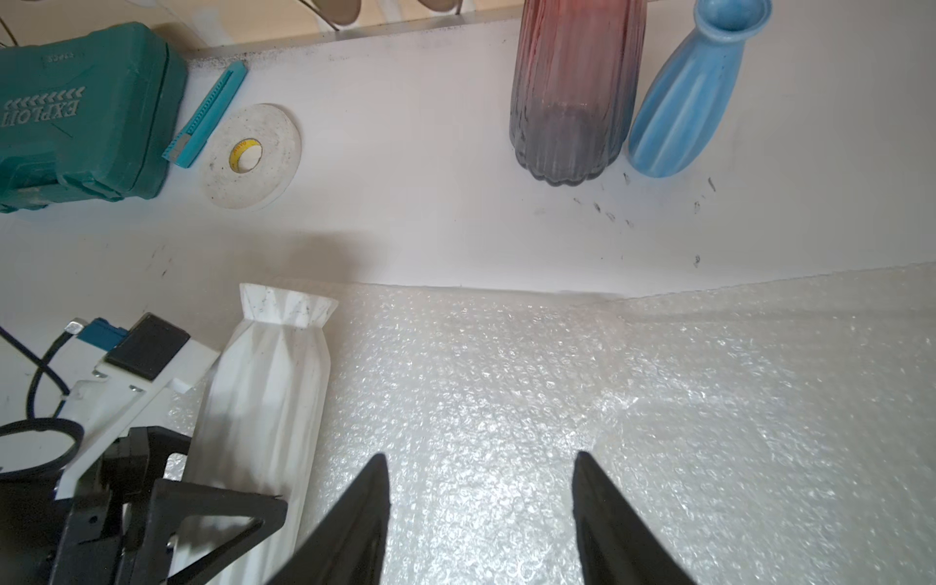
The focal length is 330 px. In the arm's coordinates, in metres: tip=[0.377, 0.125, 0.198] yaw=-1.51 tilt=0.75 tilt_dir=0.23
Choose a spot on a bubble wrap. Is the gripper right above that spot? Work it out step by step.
Bubble wrap: pixel (506, 405)
Where the gripper would land: (509, 417)
Error right in the image ≈ -0.001 m
Error up in the image ≈ 0.009 m
Image right, in the arm's axes = (cos(yaw), sin(yaw)) = (cos(-1.51), sin(-1.51)) = (0.061, -0.998)
Image up, in the arm's axes = (-sin(yaw), cos(yaw)) = (0.998, 0.061)
Move = error right · image right + error up · image up = -0.001 · (0.061, -0.998) + 0.009 · (0.998, 0.061) = (0.009, 0.002) m
Target = tip + move = (0.377, 0.125) + (0.009, 0.002) = (0.386, 0.127) m
Distance to move = √(0.009² + 0.002²) = 0.009 m
Lined up (within 0.02 m)? 0.009 < 0.02, so yes
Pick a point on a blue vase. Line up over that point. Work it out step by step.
Blue vase: pixel (684, 101)
Where the gripper would land: (509, 417)
Error right in the image ≈ 0.125 m
Error up in the image ≈ 0.196 m
Image right, in the arm's axes = (cos(yaw), sin(yaw)) = (cos(-1.51), sin(-1.51)) = (0.061, -0.998)
Image up, in the arm's axes = (-sin(yaw), cos(yaw)) = (0.998, 0.061)
Move = error right · image right + error up · image up = 0.125 · (0.061, -0.998) + 0.196 · (0.998, 0.061) = (0.203, -0.113) m
Target = tip + move = (0.377, 0.125) + (0.203, -0.113) = (0.580, 0.012) m
Distance to move = √(0.203² + (-0.113)²) = 0.232 m
Lined up before the move (within 0.02 m)? 0.232 ≥ 0.02, so no
